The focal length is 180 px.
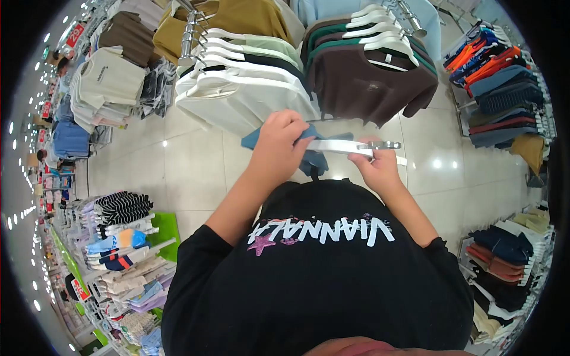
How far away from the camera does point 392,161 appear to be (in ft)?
0.947

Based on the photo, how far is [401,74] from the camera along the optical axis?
1.466ft

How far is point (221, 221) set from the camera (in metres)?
0.317

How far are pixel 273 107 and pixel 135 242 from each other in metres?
1.429

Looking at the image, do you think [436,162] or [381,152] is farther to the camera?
[436,162]

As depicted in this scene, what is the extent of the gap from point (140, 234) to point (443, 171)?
2.620 metres

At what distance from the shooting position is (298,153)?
0.299m

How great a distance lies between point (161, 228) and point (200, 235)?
2.179 m

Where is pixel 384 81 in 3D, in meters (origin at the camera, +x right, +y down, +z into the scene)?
(0.383, -0.386, 0.534)

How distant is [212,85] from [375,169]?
59.6cm

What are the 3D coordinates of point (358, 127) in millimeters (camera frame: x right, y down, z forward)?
(656, -486, 1444)

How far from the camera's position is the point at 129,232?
1025 millimetres

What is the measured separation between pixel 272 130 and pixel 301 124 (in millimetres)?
50

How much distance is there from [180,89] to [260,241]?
626 mm

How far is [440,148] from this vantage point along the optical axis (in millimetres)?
1193

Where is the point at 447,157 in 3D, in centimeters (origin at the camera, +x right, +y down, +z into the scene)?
(150.5, -23.6, 115.1)

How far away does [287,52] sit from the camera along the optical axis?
524 mm

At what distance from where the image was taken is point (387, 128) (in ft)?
4.577

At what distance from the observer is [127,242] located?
986 mm
